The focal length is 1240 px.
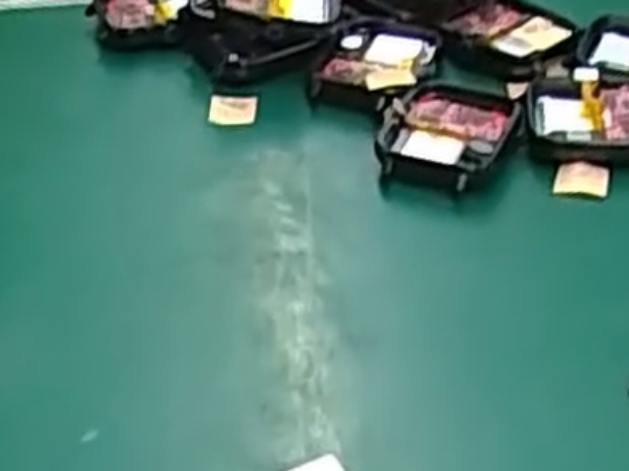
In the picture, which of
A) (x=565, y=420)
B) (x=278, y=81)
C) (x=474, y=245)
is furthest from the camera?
(x=278, y=81)

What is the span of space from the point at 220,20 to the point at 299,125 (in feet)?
0.16

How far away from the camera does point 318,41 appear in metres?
0.42

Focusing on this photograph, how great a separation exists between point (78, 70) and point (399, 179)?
0.13 m

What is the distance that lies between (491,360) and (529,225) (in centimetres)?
6.1

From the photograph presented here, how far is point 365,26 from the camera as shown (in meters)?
0.43

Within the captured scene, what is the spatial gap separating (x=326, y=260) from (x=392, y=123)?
0.06m

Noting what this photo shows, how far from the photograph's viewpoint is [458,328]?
0.32m

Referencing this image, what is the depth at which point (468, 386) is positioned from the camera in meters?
0.31

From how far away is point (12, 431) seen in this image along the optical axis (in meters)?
0.30

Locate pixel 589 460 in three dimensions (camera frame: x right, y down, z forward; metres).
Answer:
(0.063, 0.051, 0.292)

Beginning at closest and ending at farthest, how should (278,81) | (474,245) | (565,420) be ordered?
1. (565,420)
2. (474,245)
3. (278,81)

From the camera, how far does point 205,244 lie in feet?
1.17

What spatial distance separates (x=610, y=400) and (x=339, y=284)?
0.08 metres

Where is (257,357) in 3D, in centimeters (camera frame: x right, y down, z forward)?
(-1.5, 3.1, 31.8)

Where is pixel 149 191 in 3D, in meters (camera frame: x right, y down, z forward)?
(-0.051, -0.014, 0.378)

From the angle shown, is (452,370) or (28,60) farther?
(28,60)

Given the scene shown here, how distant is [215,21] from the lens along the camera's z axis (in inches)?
16.88

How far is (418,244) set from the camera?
35.5 cm

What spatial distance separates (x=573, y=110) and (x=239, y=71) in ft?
0.37

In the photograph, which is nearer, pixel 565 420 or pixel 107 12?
pixel 565 420

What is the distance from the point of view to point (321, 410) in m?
0.31

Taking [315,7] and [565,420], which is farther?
[315,7]
